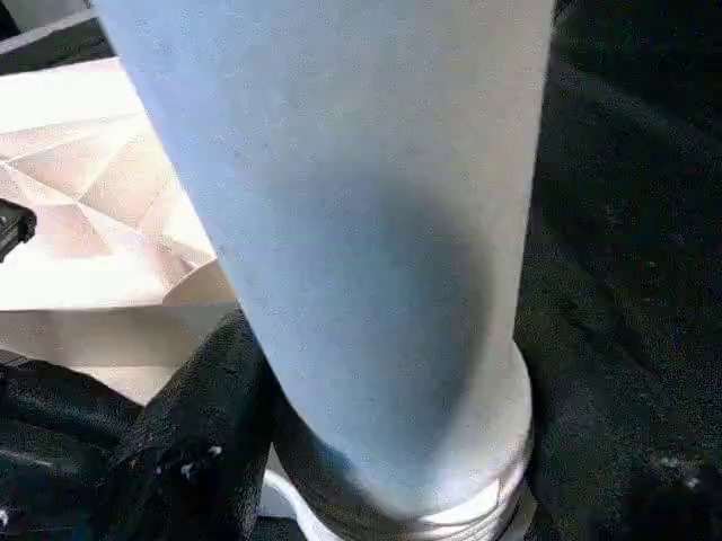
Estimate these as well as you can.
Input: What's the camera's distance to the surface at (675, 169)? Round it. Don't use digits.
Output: Twenty-three centimetres
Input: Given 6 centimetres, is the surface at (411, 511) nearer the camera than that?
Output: Nope
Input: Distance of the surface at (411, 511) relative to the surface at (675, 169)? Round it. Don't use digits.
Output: Twenty-four centimetres
